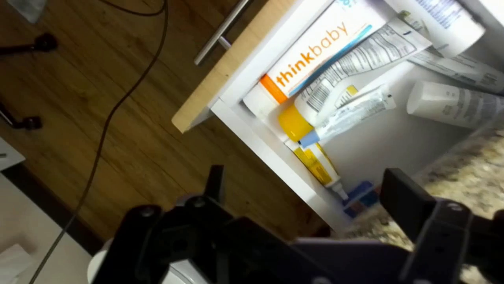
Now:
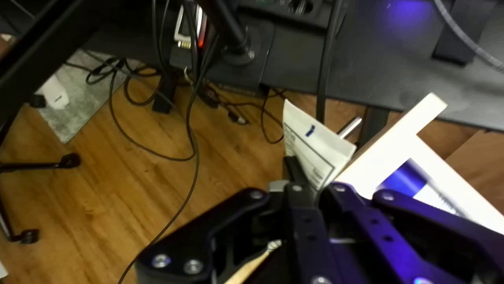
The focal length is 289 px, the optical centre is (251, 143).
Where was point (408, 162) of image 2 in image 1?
out of view
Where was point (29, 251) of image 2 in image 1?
[37, 136]
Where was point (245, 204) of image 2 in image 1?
on the gripper
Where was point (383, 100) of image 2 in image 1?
out of view
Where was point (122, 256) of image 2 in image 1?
[125, 133]
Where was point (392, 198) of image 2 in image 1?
on the gripper
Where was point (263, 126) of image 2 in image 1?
out of view
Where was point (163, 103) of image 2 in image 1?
out of view
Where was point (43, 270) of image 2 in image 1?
[56, 151]
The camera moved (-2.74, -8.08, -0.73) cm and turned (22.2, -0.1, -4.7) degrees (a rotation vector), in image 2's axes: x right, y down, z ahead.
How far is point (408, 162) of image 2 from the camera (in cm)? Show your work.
Same point in image 1: out of view, so can't triangulate
Depth by eye ≈ 30.4 cm
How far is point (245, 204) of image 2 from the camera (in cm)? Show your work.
Same point in image 1: it moves with the camera, so can't triangulate
Depth by eye ≈ 11.4 cm
